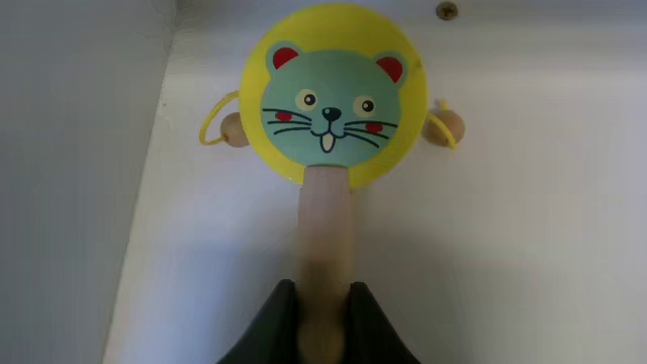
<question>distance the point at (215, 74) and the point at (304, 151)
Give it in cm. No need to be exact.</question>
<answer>Best guess: 6 cm.</answer>
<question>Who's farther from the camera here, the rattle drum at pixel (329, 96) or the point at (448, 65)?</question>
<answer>I'd go with the point at (448, 65).</answer>
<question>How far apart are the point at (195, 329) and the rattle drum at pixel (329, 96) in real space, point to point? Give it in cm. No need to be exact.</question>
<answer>Looks like 8 cm.</answer>
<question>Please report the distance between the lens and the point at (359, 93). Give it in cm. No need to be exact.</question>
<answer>Roughly 9 cm from the viewpoint.</answer>
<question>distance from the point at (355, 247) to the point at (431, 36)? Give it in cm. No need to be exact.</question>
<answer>Somewhere around 8 cm.</answer>
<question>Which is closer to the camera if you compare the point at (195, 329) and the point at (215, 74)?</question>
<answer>The point at (195, 329), by the look of it.</answer>
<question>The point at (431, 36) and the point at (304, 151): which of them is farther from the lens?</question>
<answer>The farther one is the point at (431, 36).</answer>
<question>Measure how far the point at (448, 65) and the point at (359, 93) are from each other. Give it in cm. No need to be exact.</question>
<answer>About 5 cm, straight-line.</answer>
